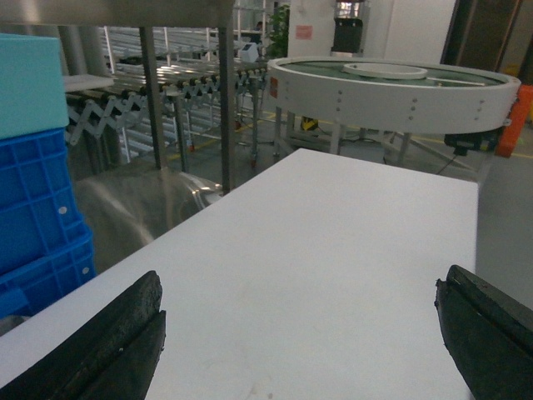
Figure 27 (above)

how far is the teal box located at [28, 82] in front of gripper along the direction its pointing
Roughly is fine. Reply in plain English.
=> Estimated 32 centimeters.
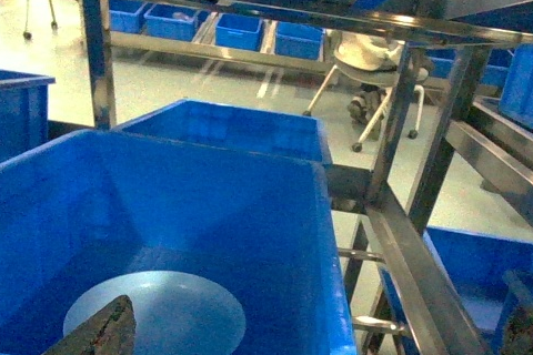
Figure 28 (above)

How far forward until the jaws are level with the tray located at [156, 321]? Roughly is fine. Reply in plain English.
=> It's 29 centimeters.
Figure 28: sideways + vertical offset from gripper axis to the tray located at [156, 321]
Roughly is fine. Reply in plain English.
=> I'd say 15 centimeters left and 28 centimeters down.
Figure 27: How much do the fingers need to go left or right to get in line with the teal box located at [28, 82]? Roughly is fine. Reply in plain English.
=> 28 centimeters left.
